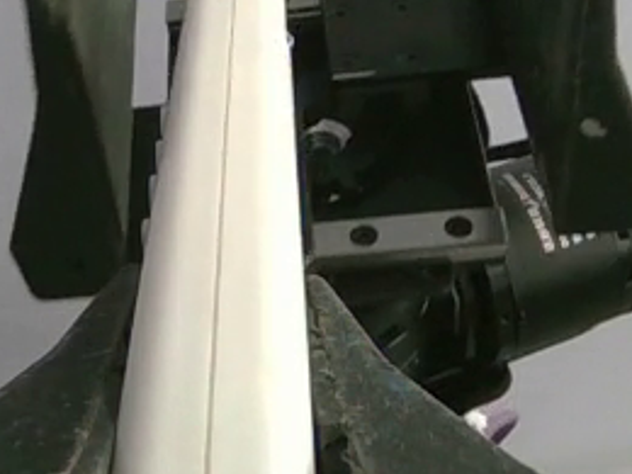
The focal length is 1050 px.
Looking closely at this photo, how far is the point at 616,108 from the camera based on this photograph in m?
0.186

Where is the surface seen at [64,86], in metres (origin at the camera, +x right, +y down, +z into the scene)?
(-0.041, -0.025, 0.169)

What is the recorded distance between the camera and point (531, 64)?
7.81 inches

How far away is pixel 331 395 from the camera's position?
101 mm

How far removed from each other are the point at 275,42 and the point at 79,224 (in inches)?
2.60

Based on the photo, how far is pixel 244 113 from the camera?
0.126 metres

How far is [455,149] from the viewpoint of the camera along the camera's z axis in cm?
24.9

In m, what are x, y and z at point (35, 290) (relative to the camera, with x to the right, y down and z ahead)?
(-0.056, 0.010, 0.207)

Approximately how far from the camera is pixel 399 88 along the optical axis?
0.820ft

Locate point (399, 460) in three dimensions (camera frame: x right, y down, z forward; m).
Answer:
(0.006, 0.017, 0.085)

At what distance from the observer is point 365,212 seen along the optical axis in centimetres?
24.4

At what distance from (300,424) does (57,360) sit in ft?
0.108

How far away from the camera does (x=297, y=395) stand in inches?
3.49

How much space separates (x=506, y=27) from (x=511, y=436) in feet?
2.378

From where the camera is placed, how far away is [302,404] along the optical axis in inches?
3.47

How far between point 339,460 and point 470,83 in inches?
7.04
